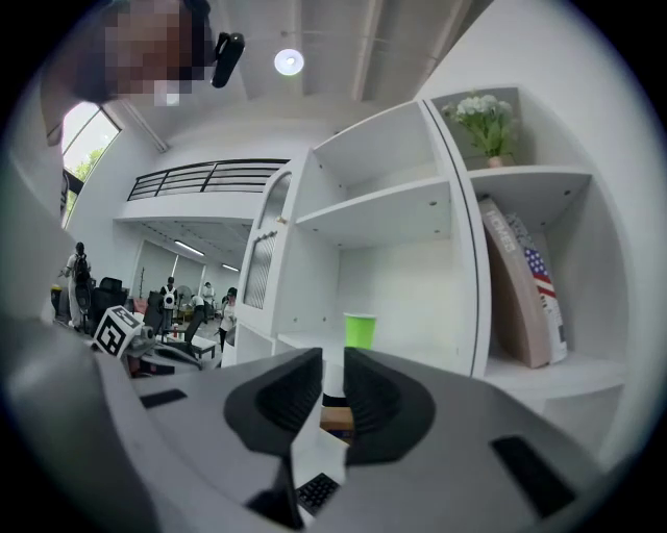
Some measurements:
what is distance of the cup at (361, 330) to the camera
0.295m

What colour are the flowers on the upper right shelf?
White

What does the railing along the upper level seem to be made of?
Dark metal

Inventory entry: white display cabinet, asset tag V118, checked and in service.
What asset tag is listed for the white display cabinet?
V118

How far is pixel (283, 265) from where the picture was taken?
0.413m

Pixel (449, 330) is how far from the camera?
0.342m

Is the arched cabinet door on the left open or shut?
The arched cabinet door is open.

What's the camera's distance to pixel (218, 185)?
2.325m

